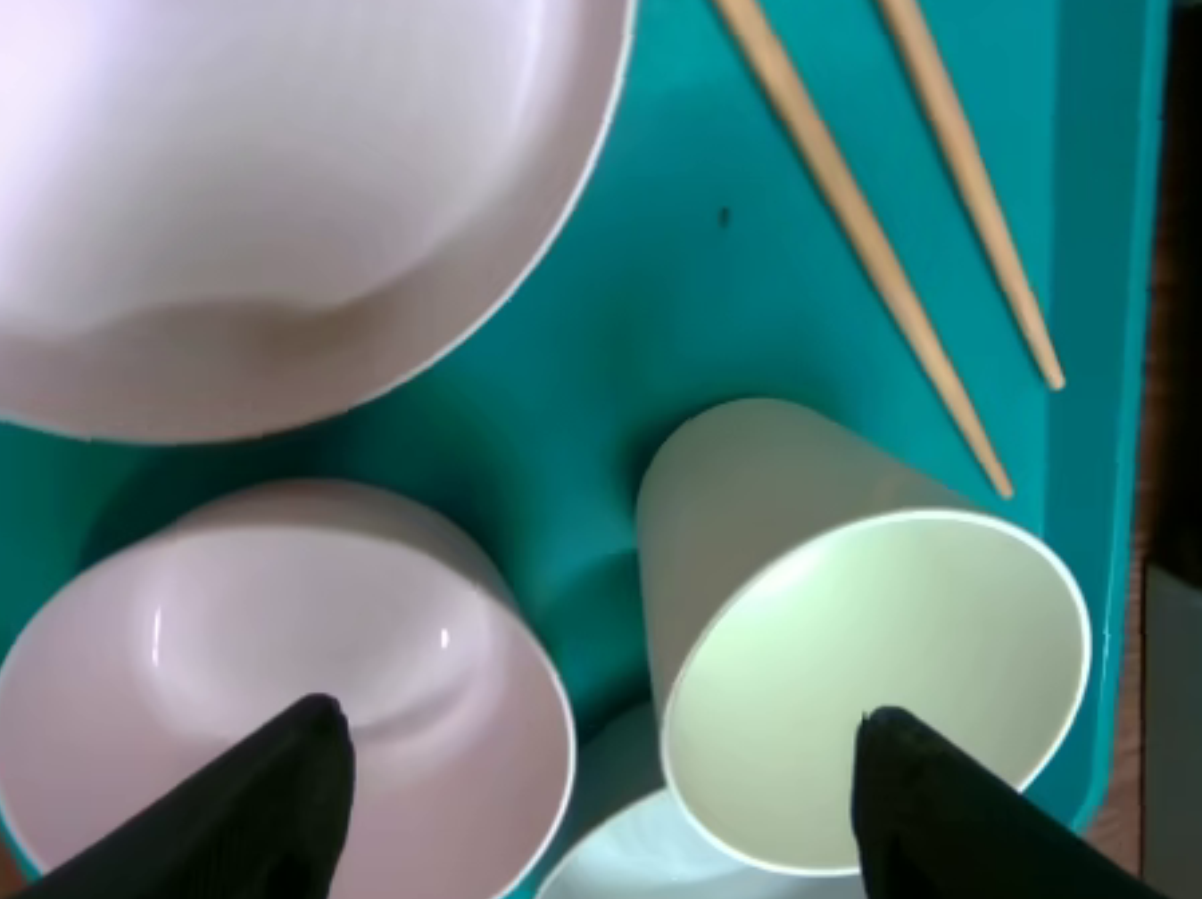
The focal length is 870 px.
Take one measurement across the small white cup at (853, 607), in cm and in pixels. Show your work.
Actual size ≈ 7.4 cm
Edge pixels: (720, 844), (925, 480)
Size in pixels = √((925 − 720)² + (844 − 480)²) = 418 px
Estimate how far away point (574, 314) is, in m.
0.20
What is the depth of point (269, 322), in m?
0.19
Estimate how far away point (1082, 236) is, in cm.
20.5
